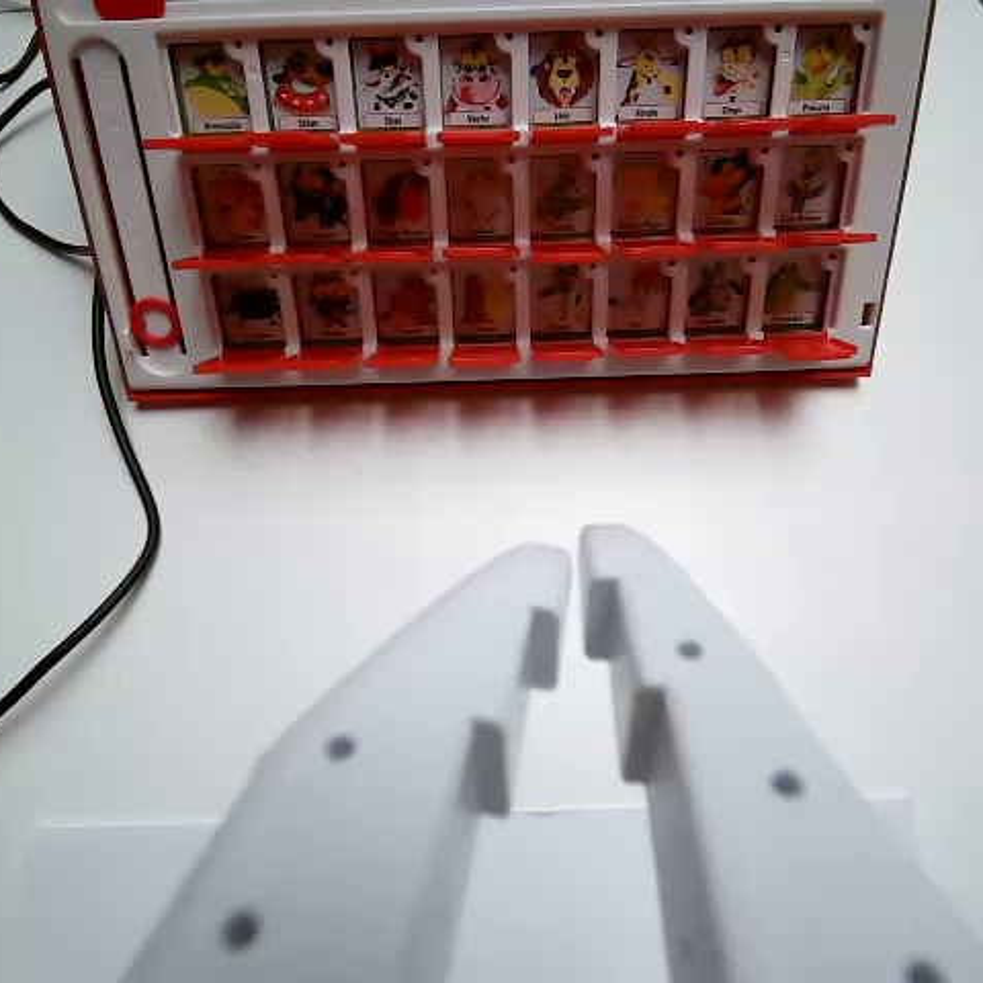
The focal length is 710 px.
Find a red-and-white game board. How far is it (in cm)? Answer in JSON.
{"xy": [494, 205], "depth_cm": 27.4}
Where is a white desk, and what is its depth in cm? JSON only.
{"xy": [945, 492], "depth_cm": 28.1}
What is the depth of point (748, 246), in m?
0.26
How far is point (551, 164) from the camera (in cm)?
26.7
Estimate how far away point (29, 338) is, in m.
0.31
